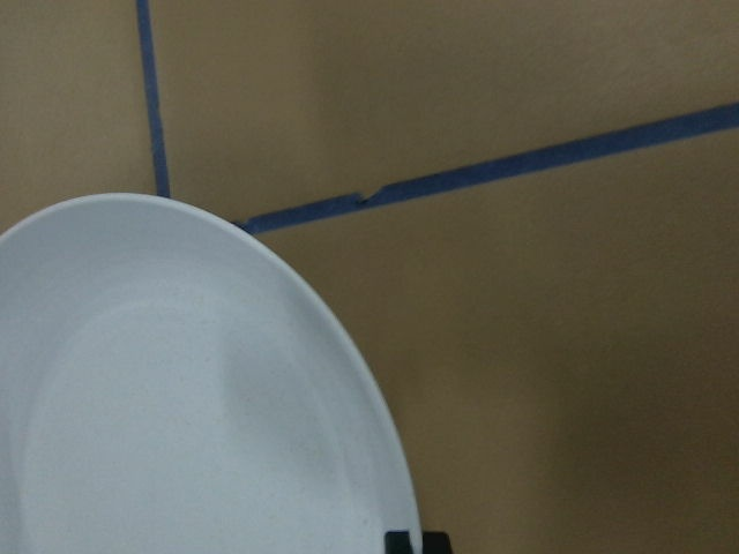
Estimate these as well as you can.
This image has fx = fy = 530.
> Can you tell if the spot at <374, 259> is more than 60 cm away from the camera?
no
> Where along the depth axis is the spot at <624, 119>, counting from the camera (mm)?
Roughly 224 mm from the viewpoint.
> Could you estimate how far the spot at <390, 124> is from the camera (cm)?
Looks like 26.0 cm.
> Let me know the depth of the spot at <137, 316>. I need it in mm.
The depth is 195 mm.
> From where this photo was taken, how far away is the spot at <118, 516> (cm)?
Maybe 19.8 cm.
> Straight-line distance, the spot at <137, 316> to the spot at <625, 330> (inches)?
Approximately 7.6 in.
